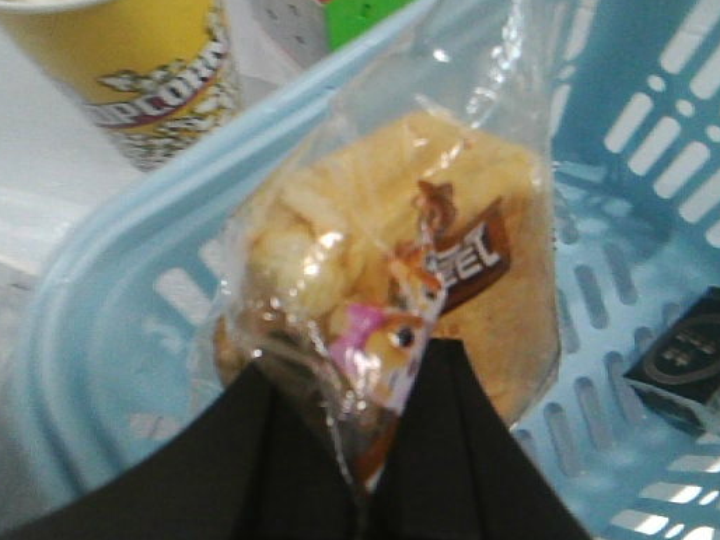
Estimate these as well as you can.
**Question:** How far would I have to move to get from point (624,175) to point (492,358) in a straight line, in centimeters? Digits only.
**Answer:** 29.1

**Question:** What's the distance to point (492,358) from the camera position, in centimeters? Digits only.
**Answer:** 14.3

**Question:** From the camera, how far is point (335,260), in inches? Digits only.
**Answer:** 4.1

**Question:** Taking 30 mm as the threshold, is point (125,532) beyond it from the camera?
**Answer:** yes

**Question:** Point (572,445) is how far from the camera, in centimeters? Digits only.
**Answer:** 36.0

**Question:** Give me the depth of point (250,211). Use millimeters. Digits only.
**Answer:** 117

